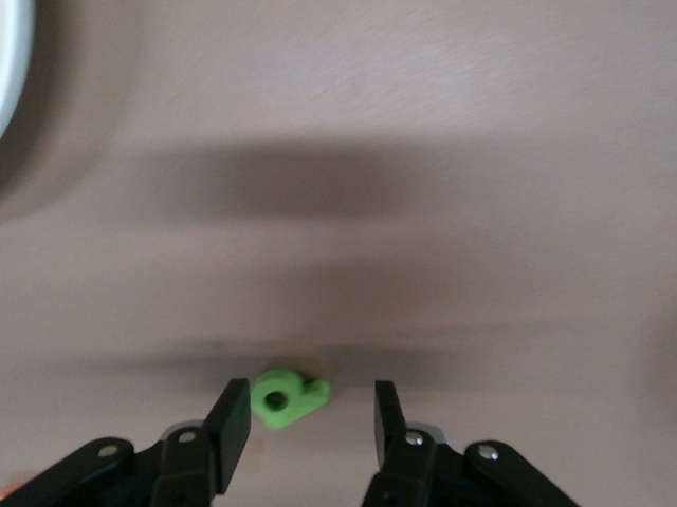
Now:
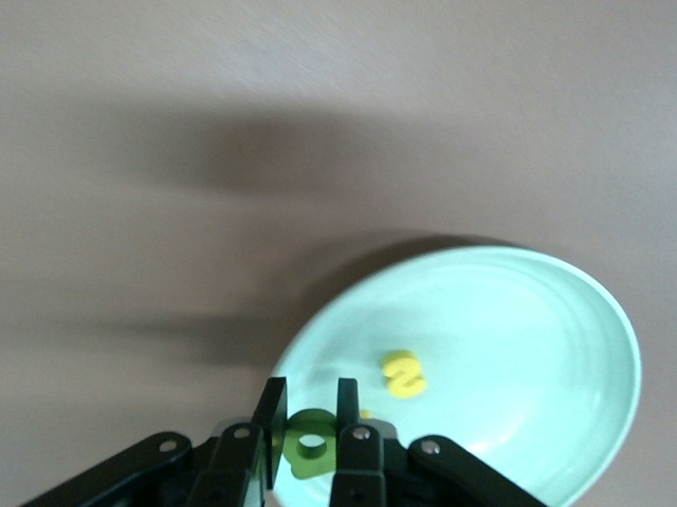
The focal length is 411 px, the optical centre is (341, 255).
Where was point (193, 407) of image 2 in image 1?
[616, 418]
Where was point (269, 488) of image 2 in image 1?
on the gripper
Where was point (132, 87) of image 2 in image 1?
[580, 47]
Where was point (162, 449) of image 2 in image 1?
on the gripper
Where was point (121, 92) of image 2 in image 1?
[566, 56]
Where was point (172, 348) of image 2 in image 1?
[599, 349]
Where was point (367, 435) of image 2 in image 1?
on the gripper
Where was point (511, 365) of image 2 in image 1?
out of view
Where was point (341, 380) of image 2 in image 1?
on the gripper
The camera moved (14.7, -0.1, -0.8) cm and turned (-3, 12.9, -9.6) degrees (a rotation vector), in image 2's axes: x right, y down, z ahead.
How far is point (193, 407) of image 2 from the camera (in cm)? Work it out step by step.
In image 1: (616, 418)
Lens distortion: small
With the camera's turn undone = (616, 418) rotated by (3, -12.9, 9.6) degrees = (470, 409)
Parallax in x = 470 - 193 = 277 px
Pixels from centre = 470 - 341 = 129 px
Depth = (focal length * move right - pixels from centre * move ahead) / parallax = (411 * 14.7 - 129 * (-0.8)) / 277 = (6041.7 - (-103.2)) / 277 = 6144.9 / 277 = 22.2 cm
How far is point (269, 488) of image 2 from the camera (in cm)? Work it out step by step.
In image 1: it moves with the camera, so can't triangulate
Depth by eye ~ 12.8 cm
